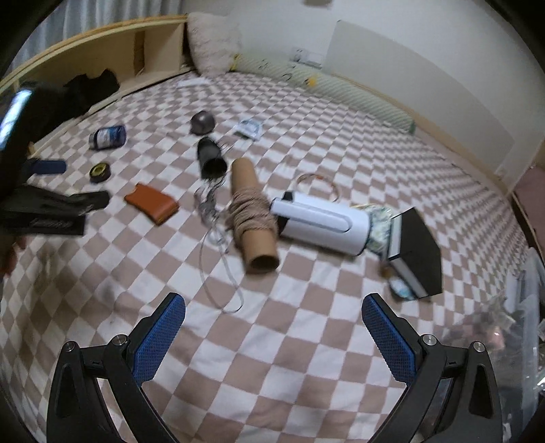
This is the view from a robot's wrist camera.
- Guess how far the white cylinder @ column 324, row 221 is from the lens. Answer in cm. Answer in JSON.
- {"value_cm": 26.4}
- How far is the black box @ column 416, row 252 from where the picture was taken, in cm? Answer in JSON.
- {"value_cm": 24.3}
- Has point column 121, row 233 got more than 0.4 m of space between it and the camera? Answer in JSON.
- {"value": false}
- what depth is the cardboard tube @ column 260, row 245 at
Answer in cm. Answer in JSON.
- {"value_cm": 23.4}
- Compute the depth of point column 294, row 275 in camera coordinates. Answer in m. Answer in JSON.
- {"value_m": 0.264}
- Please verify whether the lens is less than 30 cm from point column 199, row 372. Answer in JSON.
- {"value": true}
